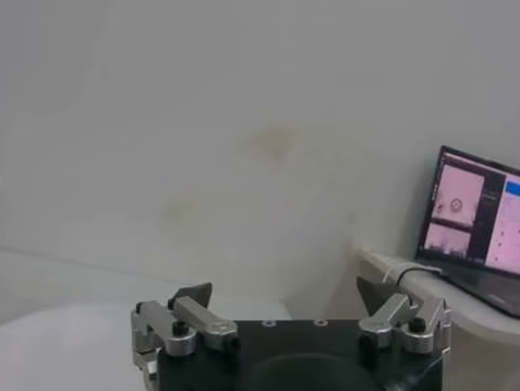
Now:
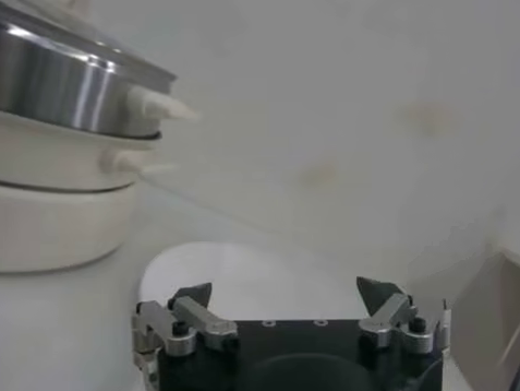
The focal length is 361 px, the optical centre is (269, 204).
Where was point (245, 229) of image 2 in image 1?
[107, 279]
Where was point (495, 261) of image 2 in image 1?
[354, 262]
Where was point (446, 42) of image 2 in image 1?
[277, 71]
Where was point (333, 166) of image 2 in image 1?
[192, 199]
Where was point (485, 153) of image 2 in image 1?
[329, 167]
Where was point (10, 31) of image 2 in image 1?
out of view
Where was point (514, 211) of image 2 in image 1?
[361, 215]
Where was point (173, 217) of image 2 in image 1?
[13, 285]
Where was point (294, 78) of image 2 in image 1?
[137, 116]
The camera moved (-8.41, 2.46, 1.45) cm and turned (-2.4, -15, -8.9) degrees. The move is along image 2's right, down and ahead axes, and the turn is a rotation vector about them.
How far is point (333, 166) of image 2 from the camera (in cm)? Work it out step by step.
In image 1: (192, 199)
Lens distortion: small
With the camera's turn undone = (192, 199) rotated by (2.4, 15, 8.9) degrees = (290, 180)
Disparity in x = 290 - 333 = -43 px
Pixels from centre = 290 - 269 = 21 px
Depth = (focal length × move right - pixels from centre × move ahead) / disparity = (361 × (-8.41) - 21 × 1.45) / (-43) = (-3036.01 - 30.45) / (-43) = -3066.46 / (-43) = 71.3 cm
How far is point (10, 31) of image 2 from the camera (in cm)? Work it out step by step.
In image 1: out of view, so can't triangulate
Depth by eye ≈ 24.8 cm
